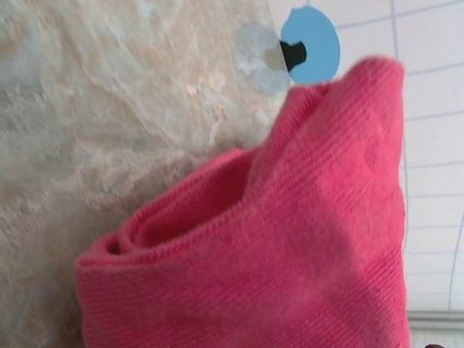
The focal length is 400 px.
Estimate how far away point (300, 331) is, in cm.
10.3
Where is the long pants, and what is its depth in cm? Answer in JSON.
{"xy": [253, 321], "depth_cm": 9.9}
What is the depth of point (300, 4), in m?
0.373
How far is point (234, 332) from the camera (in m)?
0.101
